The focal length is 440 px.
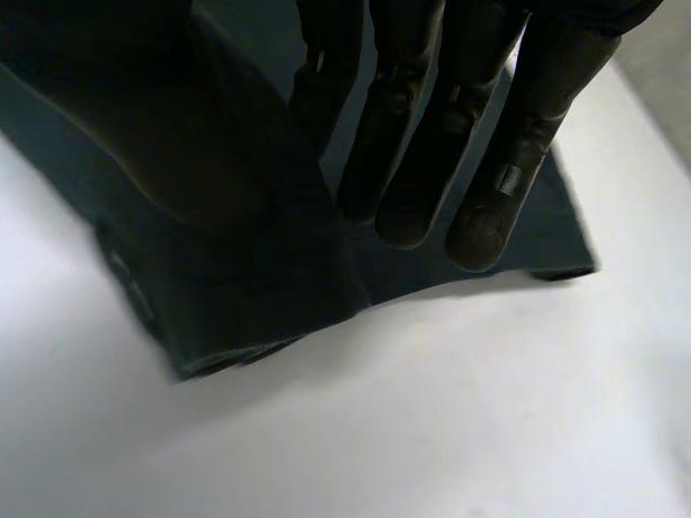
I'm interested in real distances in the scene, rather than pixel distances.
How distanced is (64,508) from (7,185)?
0.12 metres

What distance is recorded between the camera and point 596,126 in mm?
495

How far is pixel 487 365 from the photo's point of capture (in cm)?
25.6

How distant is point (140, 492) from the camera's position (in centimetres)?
15.2

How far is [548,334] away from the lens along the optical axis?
0.29 meters

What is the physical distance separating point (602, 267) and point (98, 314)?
0.37 meters

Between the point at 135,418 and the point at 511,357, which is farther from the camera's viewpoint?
the point at 511,357

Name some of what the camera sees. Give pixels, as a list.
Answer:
- cloth [244, 284]

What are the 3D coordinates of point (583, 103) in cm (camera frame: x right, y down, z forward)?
(27.4, -18.0, 50.6)

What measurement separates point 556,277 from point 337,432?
216 mm

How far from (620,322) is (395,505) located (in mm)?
251

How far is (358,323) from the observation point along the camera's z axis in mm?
223

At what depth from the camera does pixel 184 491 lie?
0.518 feet

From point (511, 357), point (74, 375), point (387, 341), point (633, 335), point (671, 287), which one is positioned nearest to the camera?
point (74, 375)

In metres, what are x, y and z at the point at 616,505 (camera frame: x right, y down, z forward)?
(0.160, 0.145, 0.259)

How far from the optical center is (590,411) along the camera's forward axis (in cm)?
28.2

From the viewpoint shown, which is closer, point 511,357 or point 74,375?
point 74,375

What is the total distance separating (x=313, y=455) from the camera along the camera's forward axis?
0.608ft
